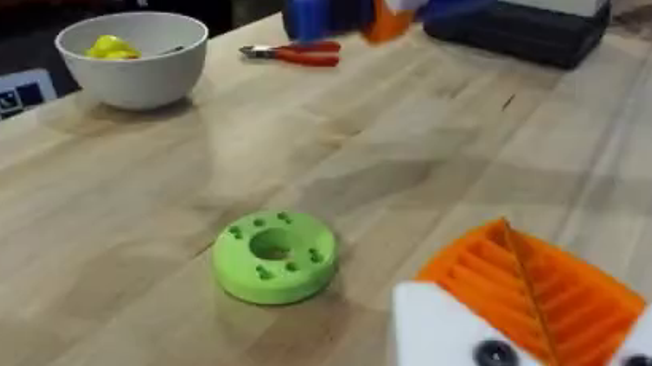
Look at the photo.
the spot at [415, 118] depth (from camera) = 0.638 m
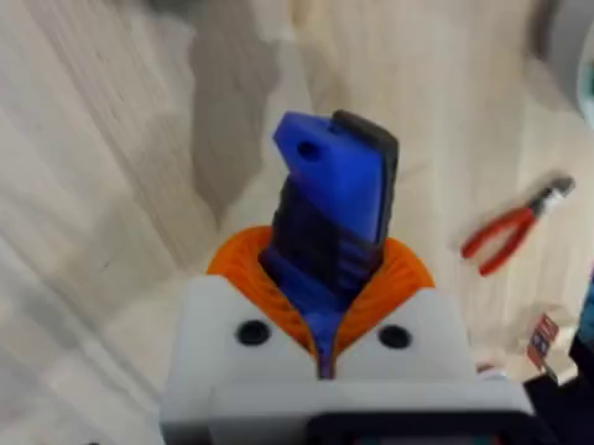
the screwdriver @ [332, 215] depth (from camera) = 0.163 m
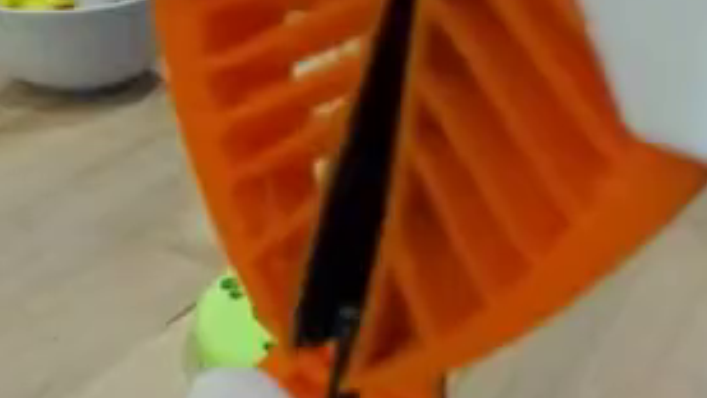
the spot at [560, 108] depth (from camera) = 0.122 m
